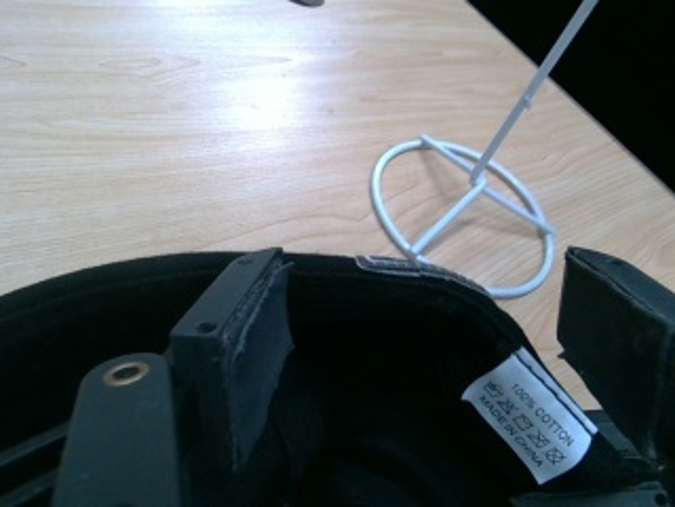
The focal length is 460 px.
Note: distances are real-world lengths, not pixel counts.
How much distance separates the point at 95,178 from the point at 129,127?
4.3 centimetres

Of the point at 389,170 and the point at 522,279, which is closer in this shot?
the point at 522,279

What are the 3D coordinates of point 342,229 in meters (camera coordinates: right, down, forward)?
(0.004, -0.014, 0.267)

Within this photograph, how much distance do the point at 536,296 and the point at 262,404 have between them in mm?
240

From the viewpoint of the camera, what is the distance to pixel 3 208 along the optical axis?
216 millimetres

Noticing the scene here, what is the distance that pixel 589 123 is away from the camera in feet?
1.50

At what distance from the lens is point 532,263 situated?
11.72 inches

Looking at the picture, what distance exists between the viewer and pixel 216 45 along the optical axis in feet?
1.12

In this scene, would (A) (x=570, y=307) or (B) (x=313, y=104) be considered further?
(B) (x=313, y=104)

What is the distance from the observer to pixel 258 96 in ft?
1.05

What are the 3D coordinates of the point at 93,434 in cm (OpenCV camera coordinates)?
(-2.9, 2.2, 5.7)

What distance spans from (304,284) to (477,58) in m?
0.45

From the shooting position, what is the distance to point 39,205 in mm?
222

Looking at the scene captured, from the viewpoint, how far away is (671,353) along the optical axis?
6.8cm

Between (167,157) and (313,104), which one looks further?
(313,104)

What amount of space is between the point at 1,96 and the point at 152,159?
0.08 meters

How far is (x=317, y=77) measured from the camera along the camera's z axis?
355 mm

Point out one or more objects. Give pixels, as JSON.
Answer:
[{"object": "hat", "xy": [372, 421]}]
